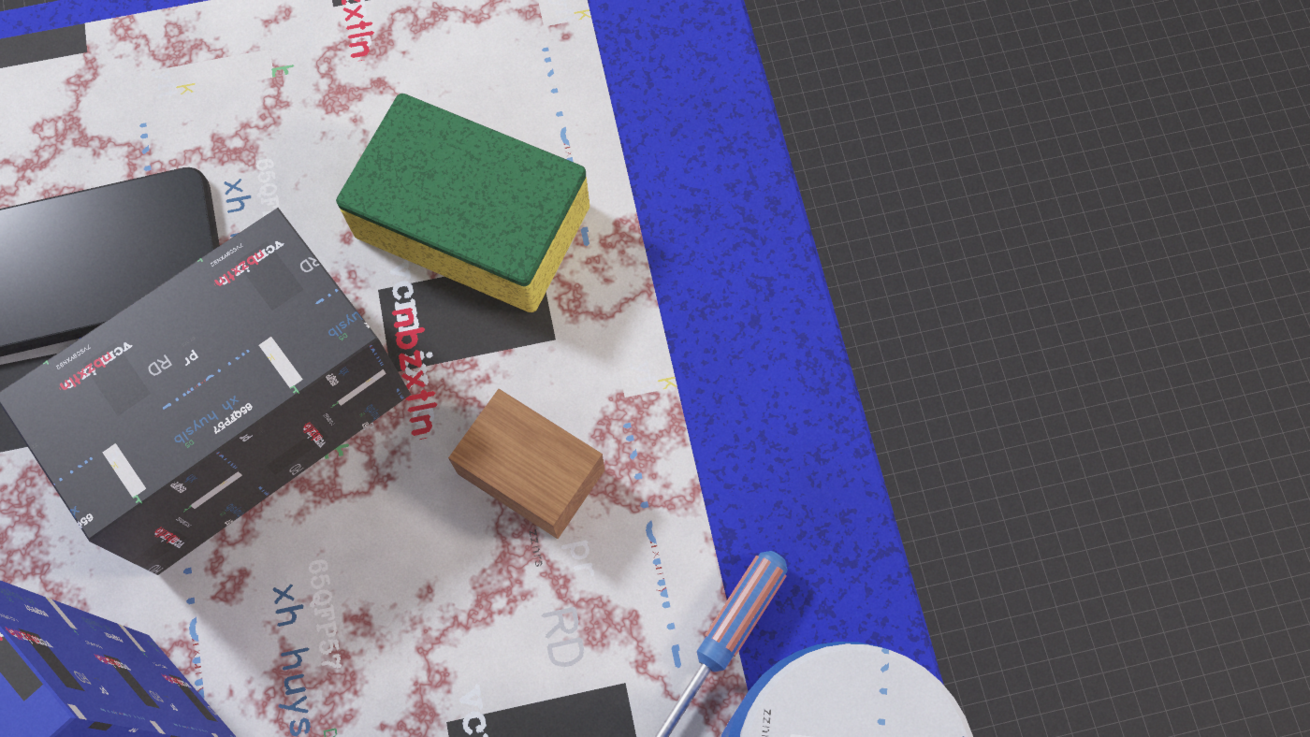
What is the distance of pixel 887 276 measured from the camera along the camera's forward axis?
1552 millimetres

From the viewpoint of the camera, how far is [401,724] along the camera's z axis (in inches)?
21.01

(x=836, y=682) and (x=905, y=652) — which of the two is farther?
(x=905, y=652)

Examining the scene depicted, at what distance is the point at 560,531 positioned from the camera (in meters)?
0.555

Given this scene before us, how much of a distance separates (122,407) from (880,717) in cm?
30.5

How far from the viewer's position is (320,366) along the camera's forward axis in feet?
1.666

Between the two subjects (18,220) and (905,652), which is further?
(18,220)

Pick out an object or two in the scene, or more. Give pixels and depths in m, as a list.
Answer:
- sponge [465, 201]: 0.569 m
- box [204, 397]: 0.504 m

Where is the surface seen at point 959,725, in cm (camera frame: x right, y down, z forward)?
(9.0, 10.5, 38.9)

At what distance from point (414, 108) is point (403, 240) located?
60mm

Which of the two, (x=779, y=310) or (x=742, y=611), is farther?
(x=779, y=310)

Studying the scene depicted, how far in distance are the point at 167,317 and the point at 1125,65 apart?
1415 mm

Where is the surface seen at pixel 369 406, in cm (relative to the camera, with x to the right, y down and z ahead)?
(-12.1, 1.6, 55.8)

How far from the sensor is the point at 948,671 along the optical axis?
140.3 cm

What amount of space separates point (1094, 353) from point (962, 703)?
433mm

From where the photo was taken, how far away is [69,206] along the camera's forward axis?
1.972 ft

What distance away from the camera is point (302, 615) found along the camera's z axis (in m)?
0.548

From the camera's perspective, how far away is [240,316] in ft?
1.689
